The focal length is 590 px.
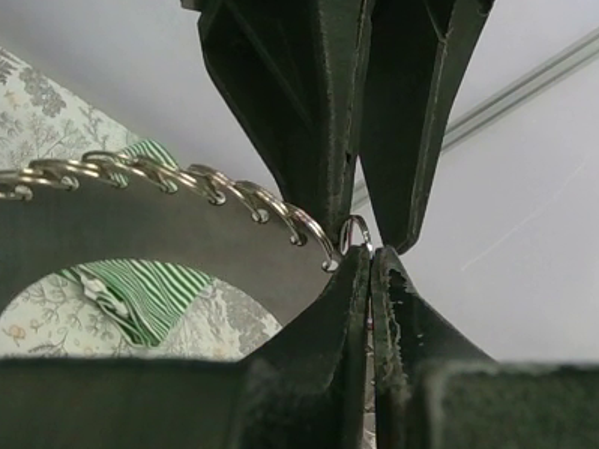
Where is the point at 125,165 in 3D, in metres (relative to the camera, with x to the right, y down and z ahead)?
(-0.041, -0.014, 0.145)

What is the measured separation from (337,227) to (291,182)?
21 millimetres

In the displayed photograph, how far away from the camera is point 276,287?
0.163 metres

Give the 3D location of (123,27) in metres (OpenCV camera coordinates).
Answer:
(-0.222, -0.251, 0.765)

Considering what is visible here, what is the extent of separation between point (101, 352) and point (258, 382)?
57.6 centimetres

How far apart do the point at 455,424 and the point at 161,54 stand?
831mm

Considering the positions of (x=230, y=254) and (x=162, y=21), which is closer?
(x=230, y=254)

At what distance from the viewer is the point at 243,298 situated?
0.813 metres

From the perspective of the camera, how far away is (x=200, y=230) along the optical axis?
15.4cm

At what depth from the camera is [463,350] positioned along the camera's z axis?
8.2cm

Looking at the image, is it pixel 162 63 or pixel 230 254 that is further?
pixel 162 63

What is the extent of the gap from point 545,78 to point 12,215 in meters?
0.934

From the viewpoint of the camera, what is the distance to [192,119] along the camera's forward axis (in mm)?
896

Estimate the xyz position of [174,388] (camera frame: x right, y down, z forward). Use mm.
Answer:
(-7, 9, 36)

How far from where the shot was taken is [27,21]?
0.734m

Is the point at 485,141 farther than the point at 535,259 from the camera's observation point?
Yes

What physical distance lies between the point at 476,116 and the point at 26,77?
0.668 m

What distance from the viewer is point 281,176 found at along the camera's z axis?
17.2 centimetres

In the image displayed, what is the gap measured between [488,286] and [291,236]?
76.5 cm

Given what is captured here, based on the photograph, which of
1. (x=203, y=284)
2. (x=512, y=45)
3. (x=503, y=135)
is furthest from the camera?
(x=503, y=135)

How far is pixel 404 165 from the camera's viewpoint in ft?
0.558

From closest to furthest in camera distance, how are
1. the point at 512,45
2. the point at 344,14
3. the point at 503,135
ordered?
the point at 344,14 → the point at 512,45 → the point at 503,135

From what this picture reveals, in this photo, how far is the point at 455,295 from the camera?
889 mm
